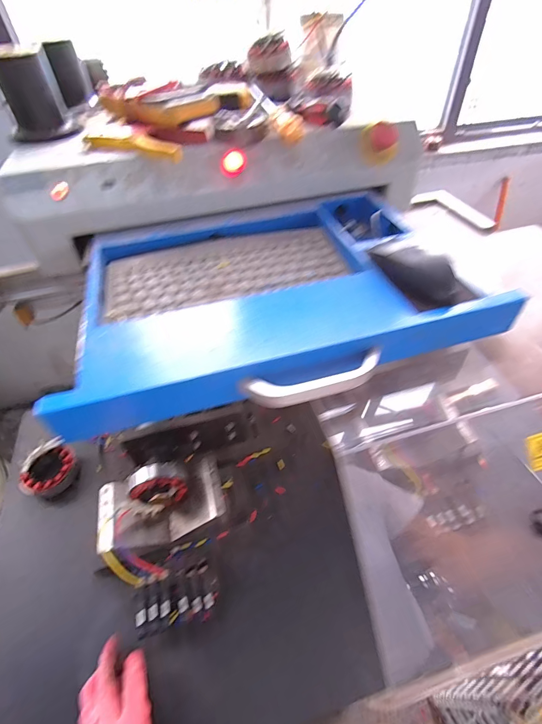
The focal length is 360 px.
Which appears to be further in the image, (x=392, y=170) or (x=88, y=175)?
(x=392, y=170)

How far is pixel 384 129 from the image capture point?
0.500 metres

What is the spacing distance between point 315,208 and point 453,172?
107.3 cm

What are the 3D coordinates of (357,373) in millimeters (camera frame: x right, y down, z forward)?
(82, 11, 336)

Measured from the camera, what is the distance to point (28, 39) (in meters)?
0.947

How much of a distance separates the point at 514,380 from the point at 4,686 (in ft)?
4.676

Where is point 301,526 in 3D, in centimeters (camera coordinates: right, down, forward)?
(5.0, 26.8, 57.8)

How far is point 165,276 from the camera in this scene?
17.47 inches

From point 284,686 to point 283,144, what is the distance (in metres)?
0.711

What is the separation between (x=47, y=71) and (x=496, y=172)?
4.618 ft

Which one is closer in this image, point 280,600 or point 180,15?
point 280,600

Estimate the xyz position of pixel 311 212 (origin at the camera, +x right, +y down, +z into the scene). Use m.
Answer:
(0.059, -0.213, 0.509)

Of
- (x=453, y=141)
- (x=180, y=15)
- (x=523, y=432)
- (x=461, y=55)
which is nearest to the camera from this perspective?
(x=523, y=432)

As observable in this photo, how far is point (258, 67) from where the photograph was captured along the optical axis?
0.625m

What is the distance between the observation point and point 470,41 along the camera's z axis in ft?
3.599

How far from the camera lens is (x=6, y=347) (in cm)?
181.4

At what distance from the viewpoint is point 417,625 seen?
0.512 m

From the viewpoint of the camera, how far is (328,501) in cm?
60.3

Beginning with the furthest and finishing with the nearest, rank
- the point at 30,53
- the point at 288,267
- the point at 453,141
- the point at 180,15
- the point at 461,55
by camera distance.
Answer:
the point at 453,141 → the point at 461,55 → the point at 180,15 → the point at 30,53 → the point at 288,267

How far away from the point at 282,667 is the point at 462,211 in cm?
72.6

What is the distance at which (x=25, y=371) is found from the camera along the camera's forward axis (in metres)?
1.919

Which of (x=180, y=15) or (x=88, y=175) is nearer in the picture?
(x=88, y=175)

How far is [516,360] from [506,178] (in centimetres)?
68.2
